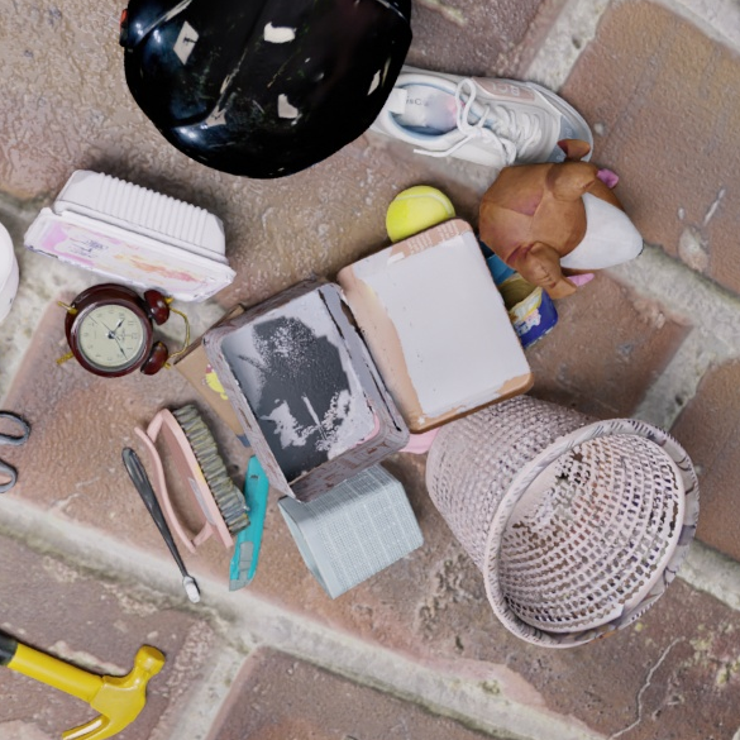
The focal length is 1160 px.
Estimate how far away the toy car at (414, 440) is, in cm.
116.3
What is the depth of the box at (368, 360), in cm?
107.3
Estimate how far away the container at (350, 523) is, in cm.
115.6
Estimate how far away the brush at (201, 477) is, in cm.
111.9
